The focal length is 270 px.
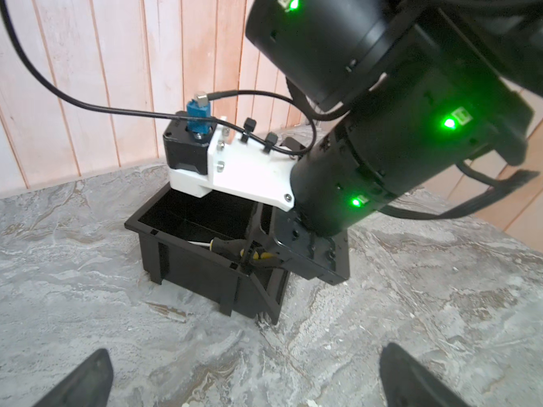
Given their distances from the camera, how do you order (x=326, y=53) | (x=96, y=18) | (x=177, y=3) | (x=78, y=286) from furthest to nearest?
1. (x=177, y=3)
2. (x=96, y=18)
3. (x=78, y=286)
4. (x=326, y=53)

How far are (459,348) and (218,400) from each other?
0.283 meters

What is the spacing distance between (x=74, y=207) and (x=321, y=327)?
368 mm

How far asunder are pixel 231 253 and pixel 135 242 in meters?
0.164

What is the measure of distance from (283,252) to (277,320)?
0.153 meters

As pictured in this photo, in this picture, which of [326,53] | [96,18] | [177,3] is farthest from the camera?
[177,3]

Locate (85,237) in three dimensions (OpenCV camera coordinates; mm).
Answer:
(-247, 41, 336)

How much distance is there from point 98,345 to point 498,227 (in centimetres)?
73.0

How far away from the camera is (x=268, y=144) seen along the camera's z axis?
19.8 centimetres

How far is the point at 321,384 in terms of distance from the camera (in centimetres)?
27.0

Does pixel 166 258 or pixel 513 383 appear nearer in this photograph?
pixel 166 258

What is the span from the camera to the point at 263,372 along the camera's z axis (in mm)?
265

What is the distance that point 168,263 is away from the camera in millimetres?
290

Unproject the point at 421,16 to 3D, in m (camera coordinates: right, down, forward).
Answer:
(0.058, -0.068, 0.112)

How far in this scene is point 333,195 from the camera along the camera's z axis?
16.9 cm

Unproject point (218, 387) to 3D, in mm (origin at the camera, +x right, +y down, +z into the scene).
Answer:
(-50, 159, 246)

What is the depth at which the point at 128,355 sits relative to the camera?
0.812 feet

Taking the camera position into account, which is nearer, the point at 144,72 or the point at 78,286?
the point at 78,286

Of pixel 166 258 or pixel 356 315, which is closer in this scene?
pixel 166 258

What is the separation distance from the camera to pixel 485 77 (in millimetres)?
113

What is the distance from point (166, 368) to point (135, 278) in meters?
0.107

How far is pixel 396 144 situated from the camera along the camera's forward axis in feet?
0.451

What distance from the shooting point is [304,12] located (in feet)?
0.365
